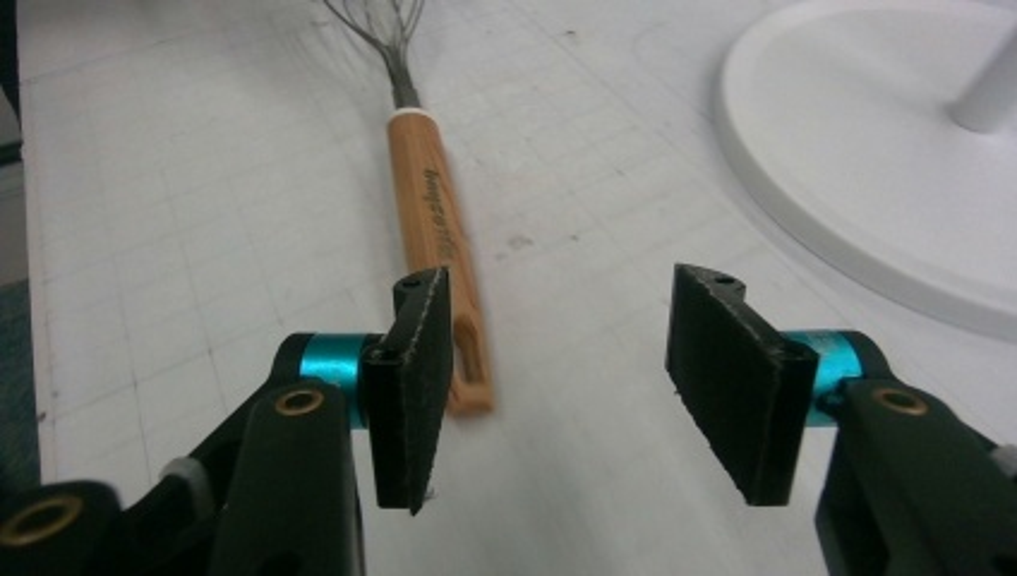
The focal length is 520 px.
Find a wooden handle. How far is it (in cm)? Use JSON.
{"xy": [435, 246], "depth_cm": 16.9}
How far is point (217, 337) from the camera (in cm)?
17.3
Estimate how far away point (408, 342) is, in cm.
7.7
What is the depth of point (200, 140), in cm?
23.0
